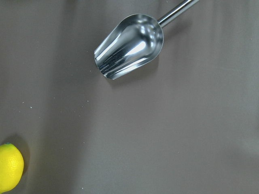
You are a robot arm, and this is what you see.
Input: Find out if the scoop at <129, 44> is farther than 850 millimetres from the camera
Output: No
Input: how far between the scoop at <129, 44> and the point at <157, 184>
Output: 294 millimetres
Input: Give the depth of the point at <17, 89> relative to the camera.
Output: 390 millimetres
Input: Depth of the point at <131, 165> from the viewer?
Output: 392 millimetres
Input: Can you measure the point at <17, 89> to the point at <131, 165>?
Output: 287 millimetres
